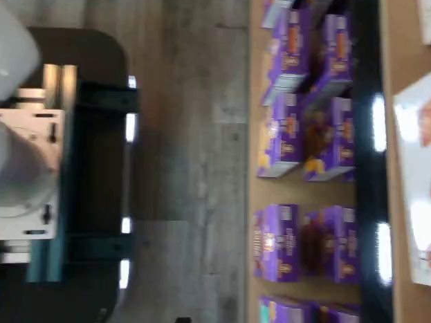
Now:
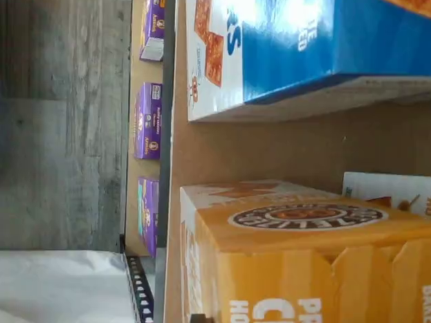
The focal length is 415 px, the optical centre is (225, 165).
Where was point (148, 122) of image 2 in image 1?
[279, 243]
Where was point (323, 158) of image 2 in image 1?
out of view
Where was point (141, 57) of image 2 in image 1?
[260, 175]
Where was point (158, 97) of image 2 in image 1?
[289, 218]
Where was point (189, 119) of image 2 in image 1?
[415, 281]
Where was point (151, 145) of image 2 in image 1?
[282, 267]
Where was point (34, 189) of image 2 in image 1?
[157, 310]
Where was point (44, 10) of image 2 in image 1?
[168, 139]
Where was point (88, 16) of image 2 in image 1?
[206, 142]
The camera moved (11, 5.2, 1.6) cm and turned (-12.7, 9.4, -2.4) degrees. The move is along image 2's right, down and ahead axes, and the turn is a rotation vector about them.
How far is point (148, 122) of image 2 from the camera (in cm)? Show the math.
Same point in image 1: (279, 243)
Lens distortion: small
Corrected for the turn = (279, 243) rotated by (12.7, -9.4, 2.4) degrees = (209, 150)
Shift in x = 209 - 148 = 61 px
Pixels from centre = 209 - 225 = -16 px
Depth = (focal length * move right - pixels from centre * move ahead) / shift = (415 * 11 - (-16) * 1.6) / 61 = (4565 - (-25.6)) / 61 = 4590.6 / 61 = 75.3 cm
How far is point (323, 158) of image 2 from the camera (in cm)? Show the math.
Same point in image 1: out of view, so can't triangulate
Depth ≈ 34.8 cm
